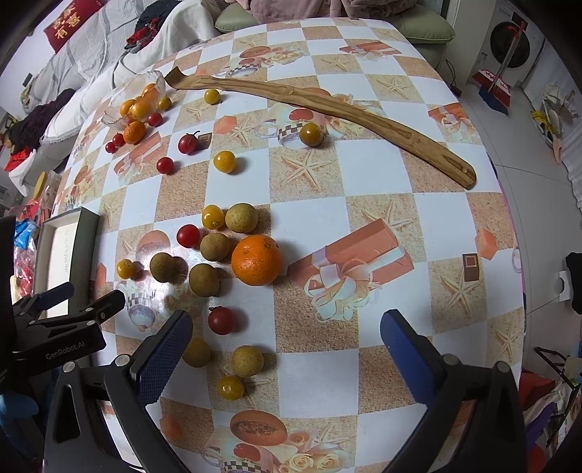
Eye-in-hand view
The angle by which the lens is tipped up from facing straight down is 17°.
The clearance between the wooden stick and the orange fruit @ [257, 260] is 0.143 m.
